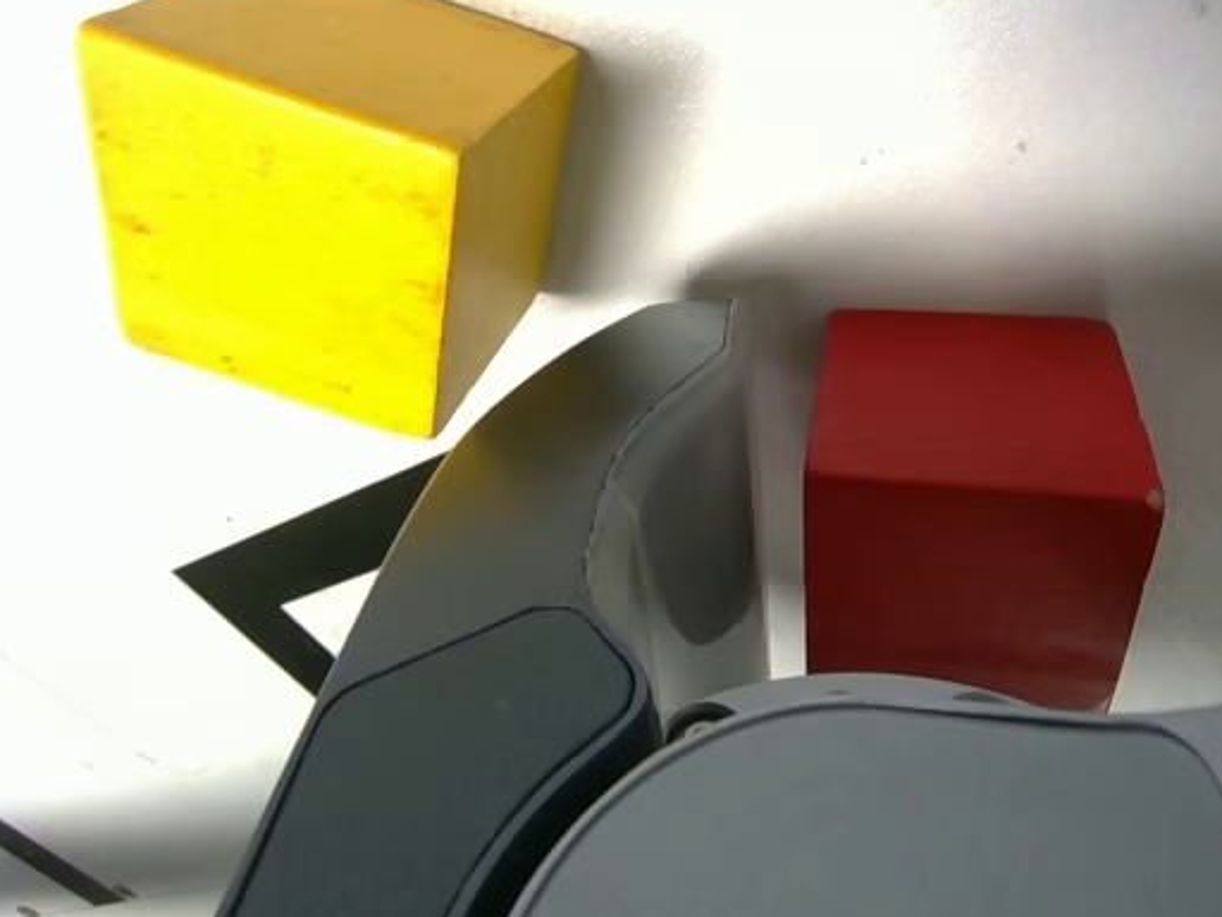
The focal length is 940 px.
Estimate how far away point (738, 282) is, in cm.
14.0
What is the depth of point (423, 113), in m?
0.10
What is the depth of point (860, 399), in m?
0.12
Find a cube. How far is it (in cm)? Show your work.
Position in the image: (982, 500)
Edges: (806, 501), (1161, 517)
Apparent size = sqrt((1161 - 806)**2 + (517 - 501)**2) = 355 px
Real size ~ 4.0 cm
Depth = focal length * real size / apparent size = 940 * 4.0 / 355 = 10.6 cm
